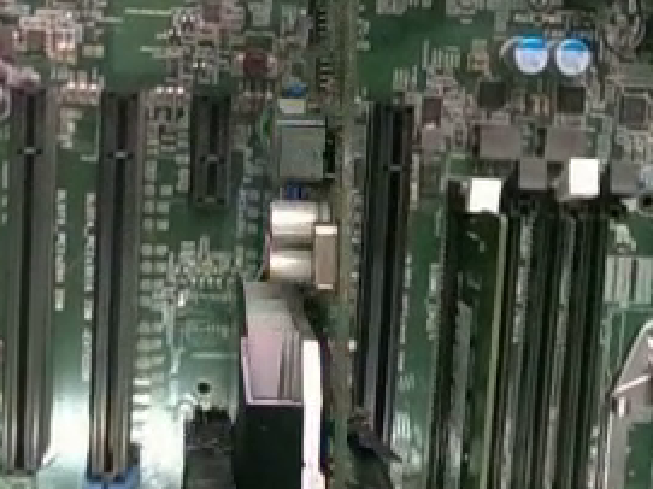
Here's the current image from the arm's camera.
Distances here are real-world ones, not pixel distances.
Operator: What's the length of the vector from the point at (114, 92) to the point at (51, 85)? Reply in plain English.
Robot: Approximately 0.016 m.
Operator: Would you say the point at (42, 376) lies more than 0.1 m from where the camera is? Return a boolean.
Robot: true
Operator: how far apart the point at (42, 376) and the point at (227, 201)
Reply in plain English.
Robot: About 0.060 m.
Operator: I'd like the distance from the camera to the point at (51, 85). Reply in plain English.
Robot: Roughly 0.212 m.
